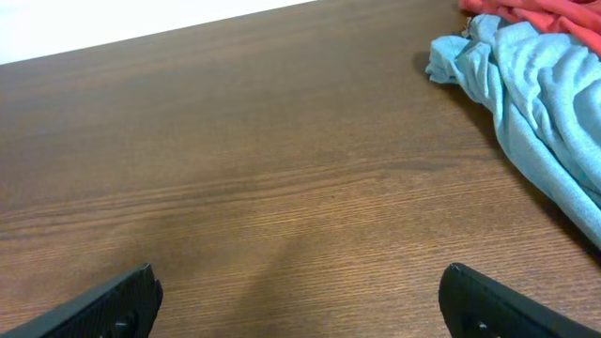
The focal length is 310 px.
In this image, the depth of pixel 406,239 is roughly 22.7cm.
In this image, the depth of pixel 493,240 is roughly 21.6cm.
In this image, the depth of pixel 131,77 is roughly 46.0cm.
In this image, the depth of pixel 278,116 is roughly 34.5cm.
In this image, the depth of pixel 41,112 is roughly 43.3cm.
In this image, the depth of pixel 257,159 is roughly 30.6cm.
